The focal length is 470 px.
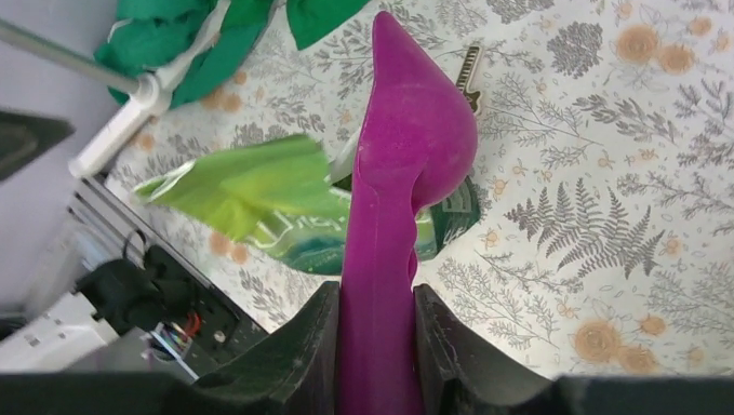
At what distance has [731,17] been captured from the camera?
456 millimetres

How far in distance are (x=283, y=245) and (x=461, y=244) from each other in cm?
21.1

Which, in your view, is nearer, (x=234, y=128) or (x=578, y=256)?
(x=578, y=256)

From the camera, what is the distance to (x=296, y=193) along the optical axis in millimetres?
368

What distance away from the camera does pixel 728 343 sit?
42.7 cm

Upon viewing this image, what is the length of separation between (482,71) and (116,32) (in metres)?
0.500

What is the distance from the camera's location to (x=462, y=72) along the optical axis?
1.827 ft

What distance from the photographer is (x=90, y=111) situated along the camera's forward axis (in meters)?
0.766

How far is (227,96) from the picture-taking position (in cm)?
70.2

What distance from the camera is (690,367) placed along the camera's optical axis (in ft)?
1.432

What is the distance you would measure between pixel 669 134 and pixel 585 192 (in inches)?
3.88

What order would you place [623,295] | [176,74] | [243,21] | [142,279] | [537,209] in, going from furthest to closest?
[176,74]
[243,21]
[142,279]
[537,209]
[623,295]

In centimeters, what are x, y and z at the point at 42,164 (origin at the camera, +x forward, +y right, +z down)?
(75.0, -51.1, -6.7)

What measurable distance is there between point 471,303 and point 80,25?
665 mm

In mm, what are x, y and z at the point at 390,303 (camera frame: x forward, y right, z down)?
(131, 7, 27)

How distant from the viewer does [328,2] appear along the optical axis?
0.640 metres

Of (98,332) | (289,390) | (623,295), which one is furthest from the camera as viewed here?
(98,332)

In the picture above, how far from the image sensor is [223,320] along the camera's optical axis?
657 mm

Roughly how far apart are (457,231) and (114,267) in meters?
0.428

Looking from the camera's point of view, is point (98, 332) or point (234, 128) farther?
point (234, 128)

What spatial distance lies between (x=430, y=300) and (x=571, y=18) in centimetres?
50.9

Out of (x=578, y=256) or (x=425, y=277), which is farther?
(x=425, y=277)

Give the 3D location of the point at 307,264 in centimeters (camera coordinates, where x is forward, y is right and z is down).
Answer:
(48.2, -6.1, 5.9)
